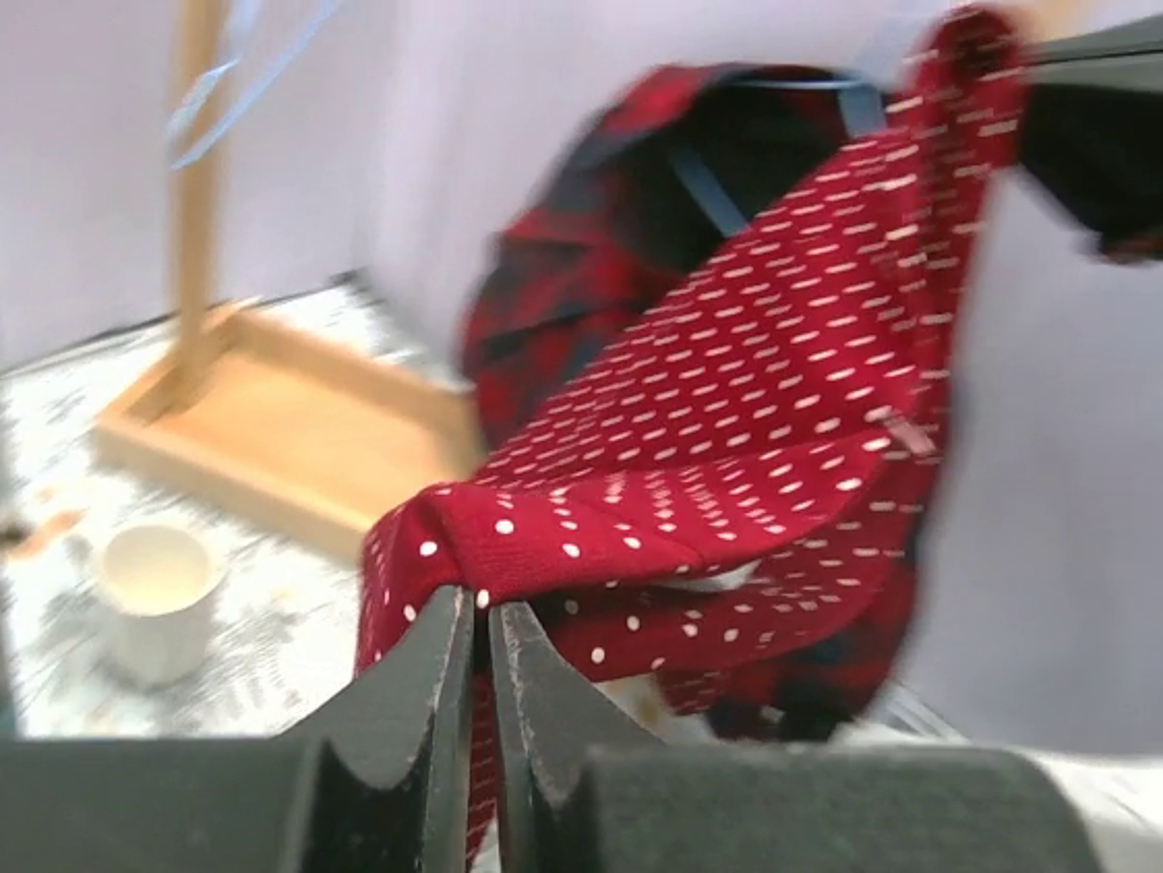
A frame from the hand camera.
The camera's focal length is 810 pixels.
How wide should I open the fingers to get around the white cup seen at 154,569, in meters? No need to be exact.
0.08 meters wide.
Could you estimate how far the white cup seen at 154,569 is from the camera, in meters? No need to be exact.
Estimated at 0.57 meters.
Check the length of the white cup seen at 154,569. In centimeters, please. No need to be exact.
I'd guess 12 centimeters.
